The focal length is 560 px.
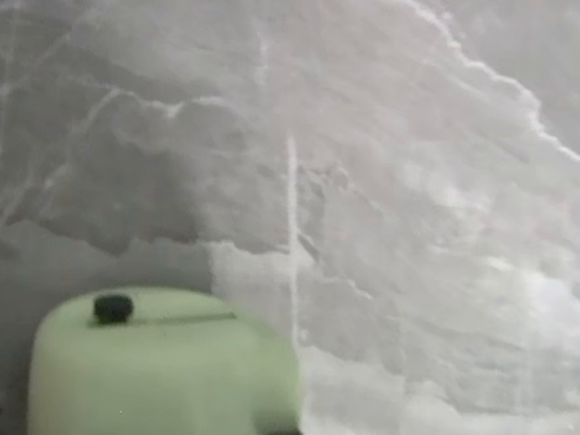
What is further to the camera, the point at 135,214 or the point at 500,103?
the point at 500,103

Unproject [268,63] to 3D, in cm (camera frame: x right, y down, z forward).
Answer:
(-0.4, -2.7, 10.6)

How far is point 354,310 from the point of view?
0.124m

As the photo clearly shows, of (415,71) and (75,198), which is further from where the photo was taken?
(415,71)

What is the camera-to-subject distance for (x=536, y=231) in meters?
0.141

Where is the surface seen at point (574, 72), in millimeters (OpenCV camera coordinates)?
(59, -30, 138)

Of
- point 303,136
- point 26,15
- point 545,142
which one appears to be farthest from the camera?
point 545,142

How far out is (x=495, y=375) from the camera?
14.3 cm

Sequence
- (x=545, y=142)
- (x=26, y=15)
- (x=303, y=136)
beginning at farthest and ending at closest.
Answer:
(x=545, y=142) > (x=303, y=136) > (x=26, y=15)

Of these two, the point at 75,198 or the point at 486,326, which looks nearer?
the point at 75,198

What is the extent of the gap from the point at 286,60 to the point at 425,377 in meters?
0.069

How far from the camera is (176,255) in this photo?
10.5cm

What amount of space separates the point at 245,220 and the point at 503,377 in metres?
0.069

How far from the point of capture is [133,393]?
0.077 m

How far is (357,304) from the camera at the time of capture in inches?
4.89

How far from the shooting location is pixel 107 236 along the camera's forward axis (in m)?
0.098

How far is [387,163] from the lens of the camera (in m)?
0.121

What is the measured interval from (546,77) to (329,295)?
6.4 cm

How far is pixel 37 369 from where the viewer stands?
0.258ft

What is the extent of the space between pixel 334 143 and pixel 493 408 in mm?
67

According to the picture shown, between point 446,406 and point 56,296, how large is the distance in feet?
0.283

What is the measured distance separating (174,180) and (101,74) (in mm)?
23

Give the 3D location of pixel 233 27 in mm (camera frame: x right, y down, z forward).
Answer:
(-10, -33, 102)
